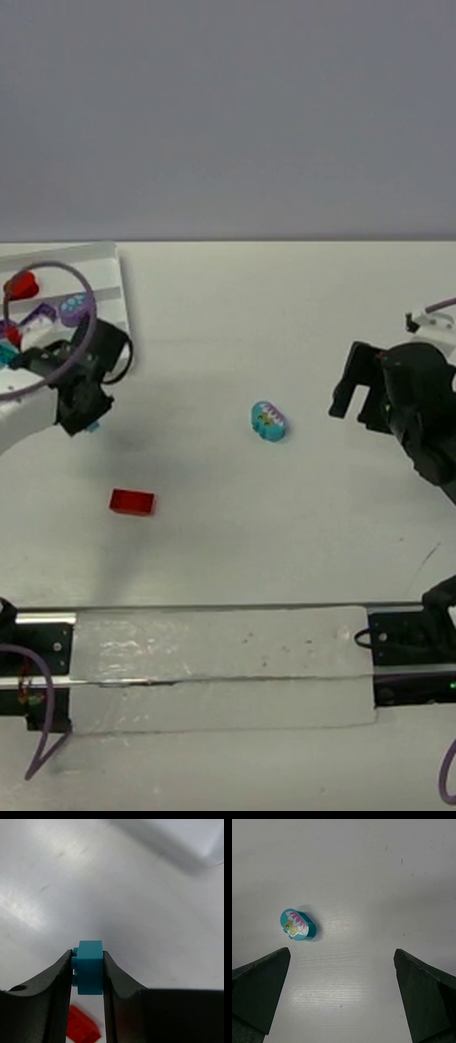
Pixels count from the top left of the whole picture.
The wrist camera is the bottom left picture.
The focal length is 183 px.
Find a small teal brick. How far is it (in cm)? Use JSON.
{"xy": [89, 968], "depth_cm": 12.3}
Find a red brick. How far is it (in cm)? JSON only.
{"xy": [84, 1030], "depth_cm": 24.2}
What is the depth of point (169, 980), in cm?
26.1
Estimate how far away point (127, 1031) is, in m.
0.051
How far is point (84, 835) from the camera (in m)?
0.204
